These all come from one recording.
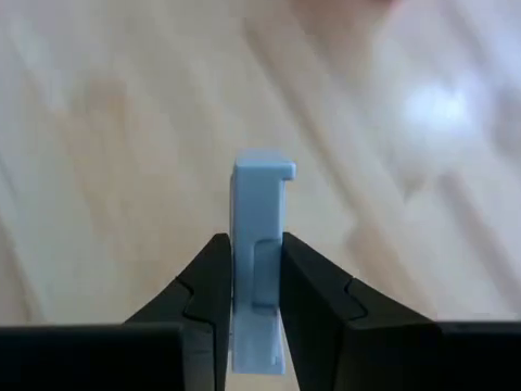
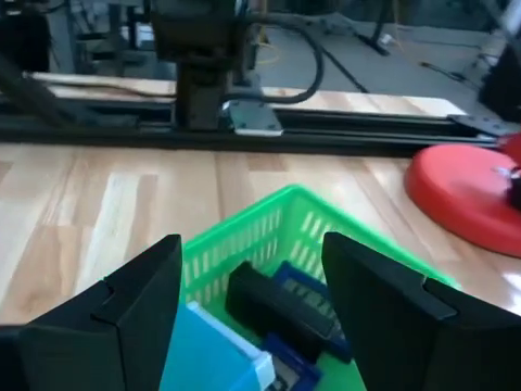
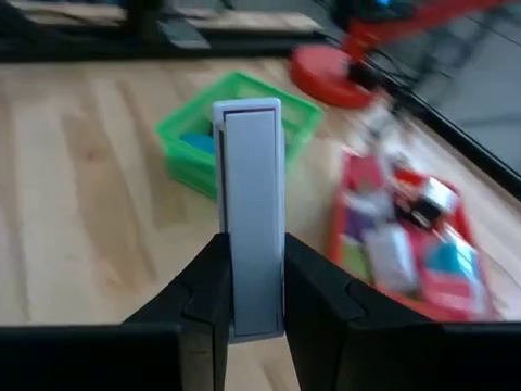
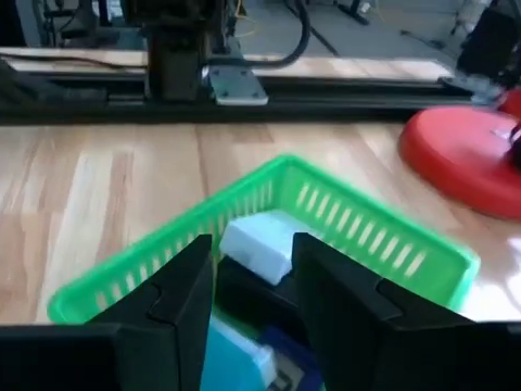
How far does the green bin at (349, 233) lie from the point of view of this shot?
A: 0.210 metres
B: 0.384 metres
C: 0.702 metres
A
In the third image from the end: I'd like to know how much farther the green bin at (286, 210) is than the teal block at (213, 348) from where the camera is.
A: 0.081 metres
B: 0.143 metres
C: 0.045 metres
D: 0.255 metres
A
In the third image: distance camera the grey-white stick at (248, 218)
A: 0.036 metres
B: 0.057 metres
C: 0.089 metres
C
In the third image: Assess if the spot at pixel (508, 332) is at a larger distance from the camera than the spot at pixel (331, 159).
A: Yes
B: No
B
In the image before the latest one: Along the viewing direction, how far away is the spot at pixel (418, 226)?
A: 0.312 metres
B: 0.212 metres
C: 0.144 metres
A
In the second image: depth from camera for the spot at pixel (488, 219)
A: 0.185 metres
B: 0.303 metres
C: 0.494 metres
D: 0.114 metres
B
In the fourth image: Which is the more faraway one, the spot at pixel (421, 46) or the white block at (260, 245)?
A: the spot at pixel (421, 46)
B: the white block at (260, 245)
A
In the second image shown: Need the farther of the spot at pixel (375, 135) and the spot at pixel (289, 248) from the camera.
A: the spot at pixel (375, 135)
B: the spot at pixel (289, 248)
A
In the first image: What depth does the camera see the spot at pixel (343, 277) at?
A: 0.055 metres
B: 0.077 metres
B
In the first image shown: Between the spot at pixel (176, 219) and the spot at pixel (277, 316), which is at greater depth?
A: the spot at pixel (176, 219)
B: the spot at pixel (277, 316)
A
